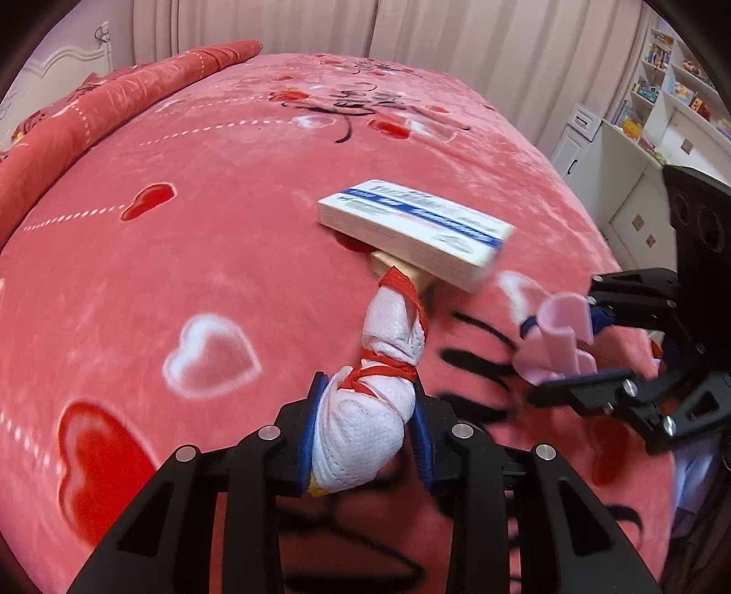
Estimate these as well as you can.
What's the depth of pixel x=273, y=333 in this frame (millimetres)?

about 138 mm

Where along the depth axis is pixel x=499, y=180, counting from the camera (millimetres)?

about 272 mm

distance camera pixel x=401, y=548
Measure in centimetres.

about 9.0 cm

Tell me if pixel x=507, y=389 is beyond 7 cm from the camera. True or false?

true

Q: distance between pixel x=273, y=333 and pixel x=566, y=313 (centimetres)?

about 14.4 cm

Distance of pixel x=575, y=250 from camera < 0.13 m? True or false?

false

